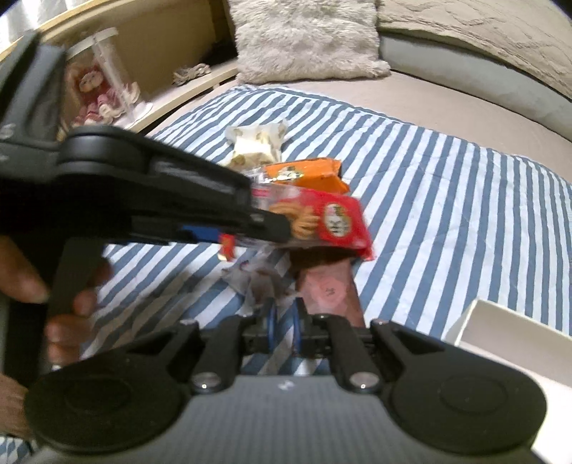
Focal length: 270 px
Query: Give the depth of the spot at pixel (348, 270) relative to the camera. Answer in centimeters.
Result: 20.7 centimeters
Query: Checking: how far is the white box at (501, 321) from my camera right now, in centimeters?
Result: 12.2 centimeters
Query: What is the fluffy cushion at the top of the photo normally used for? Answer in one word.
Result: Comfort
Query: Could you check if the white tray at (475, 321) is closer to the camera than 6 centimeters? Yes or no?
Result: no
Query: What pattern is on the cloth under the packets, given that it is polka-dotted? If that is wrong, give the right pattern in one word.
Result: Striped
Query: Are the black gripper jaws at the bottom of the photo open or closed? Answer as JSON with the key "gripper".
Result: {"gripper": "open"}
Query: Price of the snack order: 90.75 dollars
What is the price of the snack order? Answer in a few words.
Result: 90.75 dollars
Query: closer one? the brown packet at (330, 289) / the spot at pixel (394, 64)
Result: the brown packet at (330, 289)
